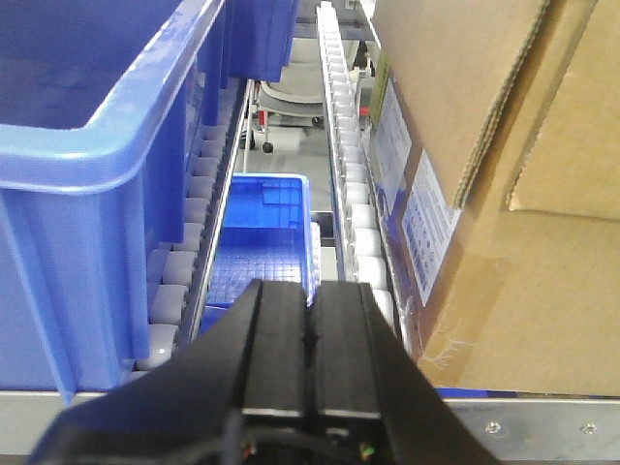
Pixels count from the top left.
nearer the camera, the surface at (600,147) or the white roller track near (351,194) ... The surface at (600,147)
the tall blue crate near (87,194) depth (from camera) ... 16 cm
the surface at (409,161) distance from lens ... 34 cm
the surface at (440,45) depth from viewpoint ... 27 cm
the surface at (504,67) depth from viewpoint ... 19 cm
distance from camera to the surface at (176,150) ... 30 cm
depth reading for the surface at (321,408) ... 7 cm
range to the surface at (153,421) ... 6 cm
